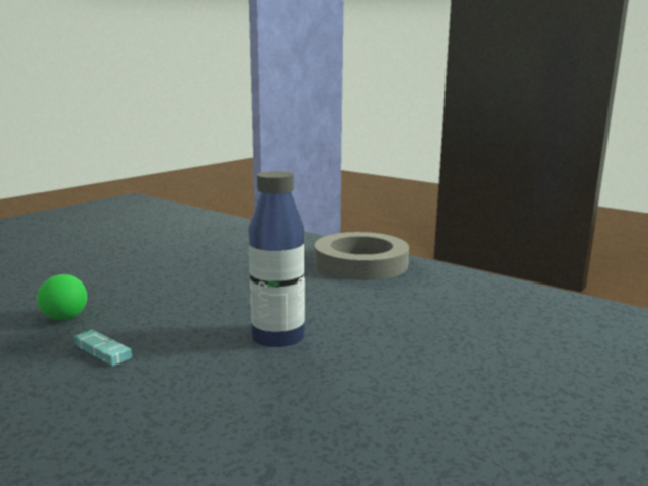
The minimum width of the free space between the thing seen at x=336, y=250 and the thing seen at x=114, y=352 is 26.0 cm.
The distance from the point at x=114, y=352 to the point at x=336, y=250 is 29.3 cm.
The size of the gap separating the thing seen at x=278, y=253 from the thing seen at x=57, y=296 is 16.3 cm.
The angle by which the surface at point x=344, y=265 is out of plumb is 0 deg.
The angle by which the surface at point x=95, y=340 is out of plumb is 88 deg.
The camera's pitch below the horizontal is 17 deg.
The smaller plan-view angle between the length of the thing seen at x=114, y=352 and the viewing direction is 51 deg.
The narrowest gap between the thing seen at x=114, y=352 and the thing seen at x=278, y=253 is 10.2 cm.
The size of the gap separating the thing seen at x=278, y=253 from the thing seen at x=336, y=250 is 13.6 cm.
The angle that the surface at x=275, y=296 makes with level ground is 90 deg.
